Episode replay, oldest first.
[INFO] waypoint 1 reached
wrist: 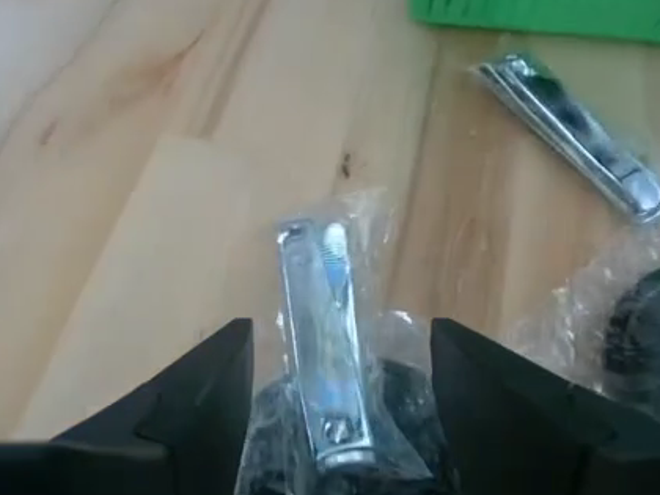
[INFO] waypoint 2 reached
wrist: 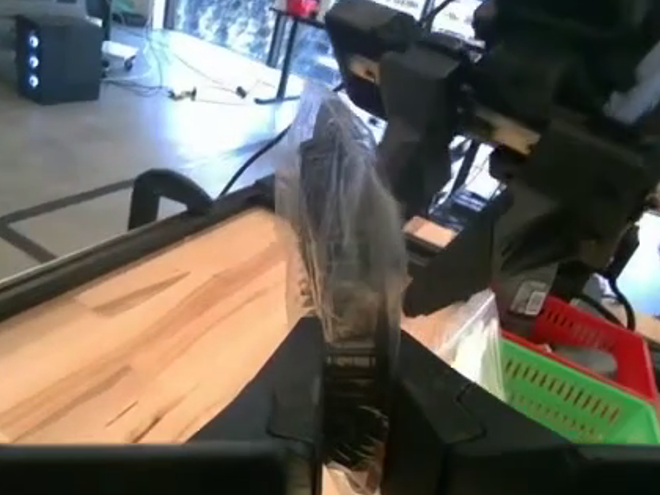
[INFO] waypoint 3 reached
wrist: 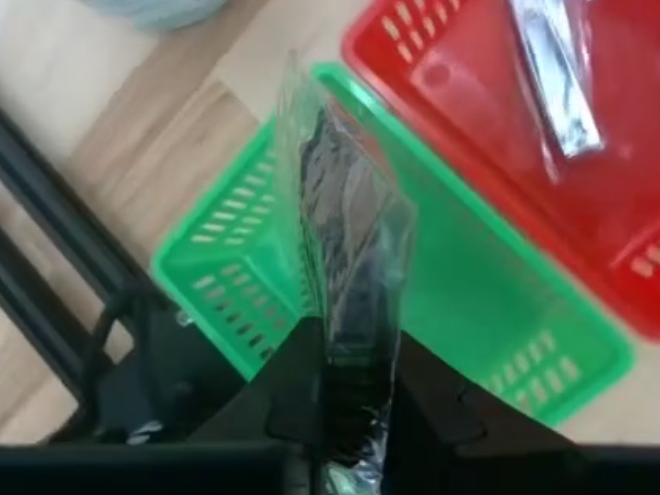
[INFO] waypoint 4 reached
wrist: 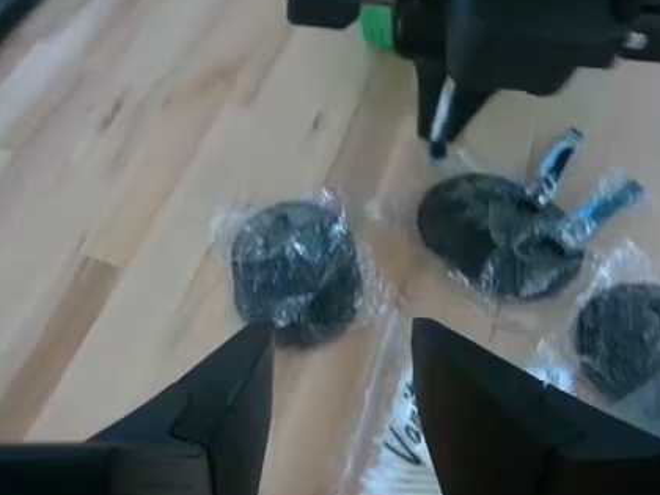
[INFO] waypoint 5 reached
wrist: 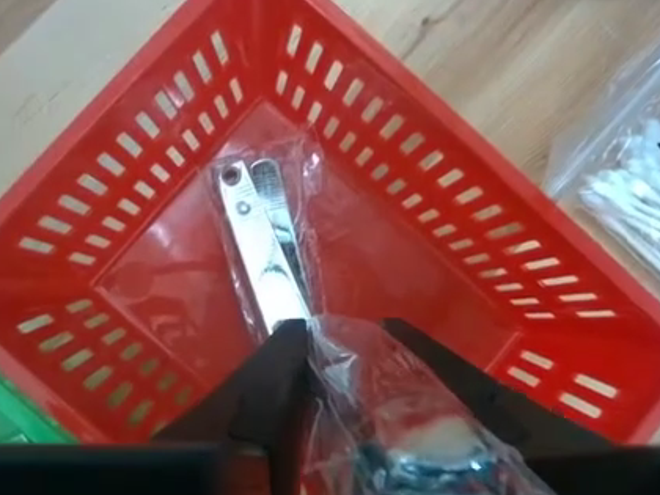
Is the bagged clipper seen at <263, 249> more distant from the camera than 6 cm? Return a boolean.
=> True
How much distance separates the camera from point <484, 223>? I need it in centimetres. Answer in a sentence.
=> By my estimate, point <484, 223> is 14.7 cm from the camera.
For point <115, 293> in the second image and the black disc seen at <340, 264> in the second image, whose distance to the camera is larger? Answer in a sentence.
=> Between the black disc seen at <340, 264> in the second image and point <115, 293> in the second image, the one that lies farther from the camera is point <115, 293> in the second image.
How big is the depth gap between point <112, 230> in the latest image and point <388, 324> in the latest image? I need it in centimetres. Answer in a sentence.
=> The extra depth of point <112, 230> in the latest image over point <388, 324> in the latest image is 4.7 cm.
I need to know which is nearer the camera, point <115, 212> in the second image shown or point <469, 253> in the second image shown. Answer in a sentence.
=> In the depth comparison of point <115, 212> in the second image shown and point <469, 253> in the second image shown, the closer one is point <469, 253> in the second image shown.
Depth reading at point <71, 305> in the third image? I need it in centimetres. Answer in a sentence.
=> By my estimate, point <71, 305> in the third image is 28.4 cm from the camera.
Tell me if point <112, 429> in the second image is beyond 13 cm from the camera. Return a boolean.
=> True
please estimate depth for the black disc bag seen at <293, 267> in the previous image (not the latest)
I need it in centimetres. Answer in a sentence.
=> The distance from the camera to the black disc bag seen at <293, 267> in the previous image (not the latest) is 29.7 cm.
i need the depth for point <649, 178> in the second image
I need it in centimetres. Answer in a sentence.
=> The image puts point <649, 178> in the second image at a depth of 15.5 cm.
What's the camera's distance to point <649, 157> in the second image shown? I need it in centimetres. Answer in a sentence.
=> The distance between the lens and point <649, 157> in the second image shown is 16.6 cm.
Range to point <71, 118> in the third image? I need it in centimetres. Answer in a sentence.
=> Relative to the camera, point <71, 118> in the third image sits at a depth of 27.9 cm.
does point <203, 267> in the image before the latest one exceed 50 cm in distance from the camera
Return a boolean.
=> False
